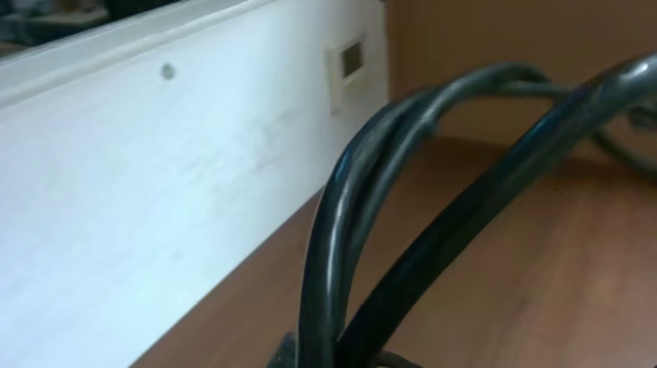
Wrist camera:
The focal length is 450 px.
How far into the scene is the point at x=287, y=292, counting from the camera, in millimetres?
It's 675mm away.
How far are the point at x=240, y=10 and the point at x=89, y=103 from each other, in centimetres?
Around 25.4cm, point to point.
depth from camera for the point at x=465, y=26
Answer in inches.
Maybe 36.0in.
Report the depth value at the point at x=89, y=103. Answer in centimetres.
Estimated at 47.5cm.
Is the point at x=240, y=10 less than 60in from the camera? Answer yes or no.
yes
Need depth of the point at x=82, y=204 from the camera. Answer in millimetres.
490mm, roughly.
